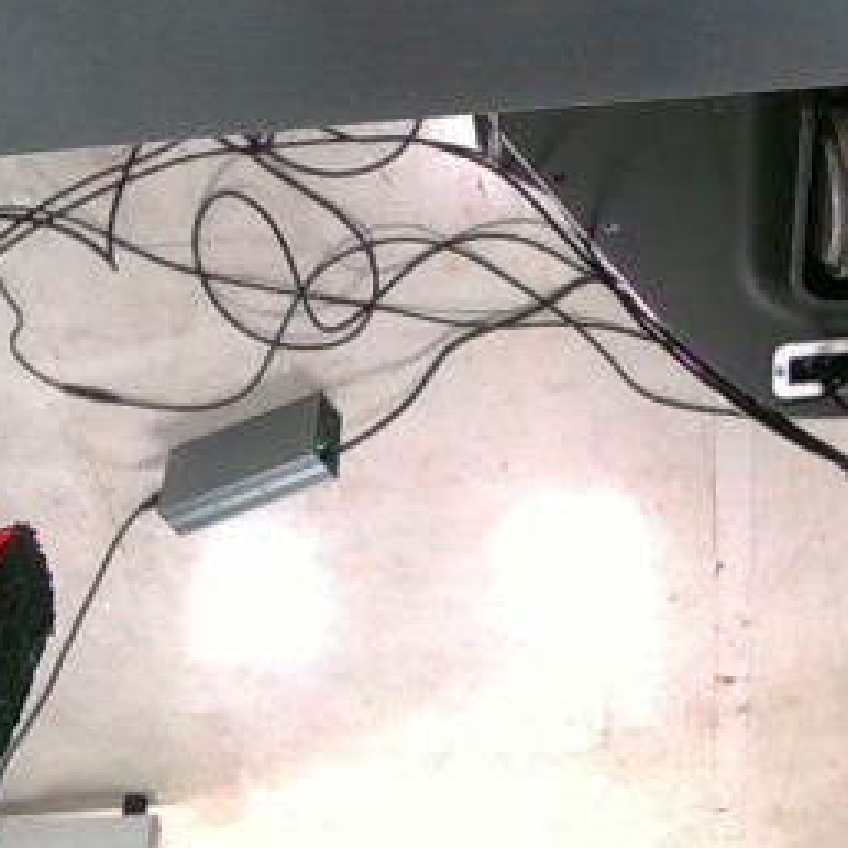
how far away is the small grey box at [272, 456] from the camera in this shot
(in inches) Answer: 55
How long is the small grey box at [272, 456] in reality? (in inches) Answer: 8
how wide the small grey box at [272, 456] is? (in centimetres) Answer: 10
